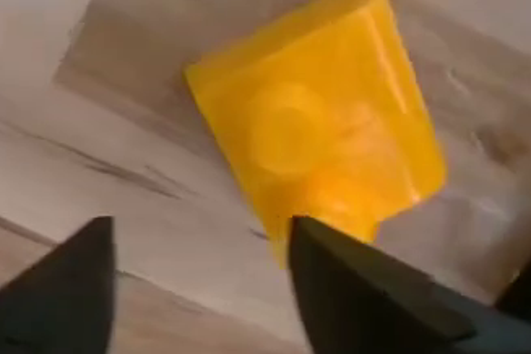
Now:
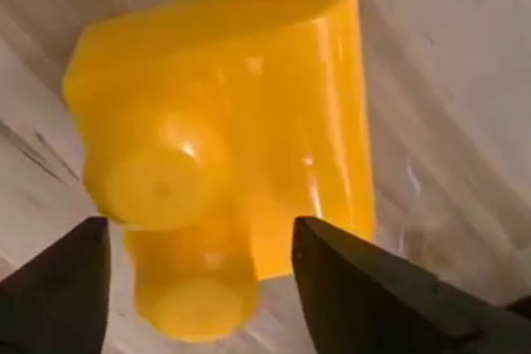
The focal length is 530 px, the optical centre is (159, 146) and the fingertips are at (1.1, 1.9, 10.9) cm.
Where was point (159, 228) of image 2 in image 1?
[295, 171]
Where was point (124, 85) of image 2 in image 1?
[235, 87]
